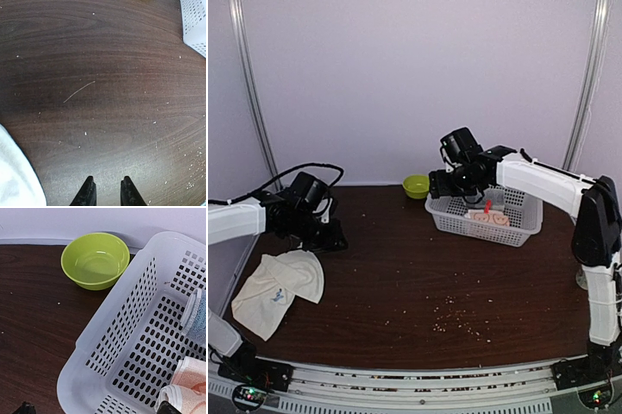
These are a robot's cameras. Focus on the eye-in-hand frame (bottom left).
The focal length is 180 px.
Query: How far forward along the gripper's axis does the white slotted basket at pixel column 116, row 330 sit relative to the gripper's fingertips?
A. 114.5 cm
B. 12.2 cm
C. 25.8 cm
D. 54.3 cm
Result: B
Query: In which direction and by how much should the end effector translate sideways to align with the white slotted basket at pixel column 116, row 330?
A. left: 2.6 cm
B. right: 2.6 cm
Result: B
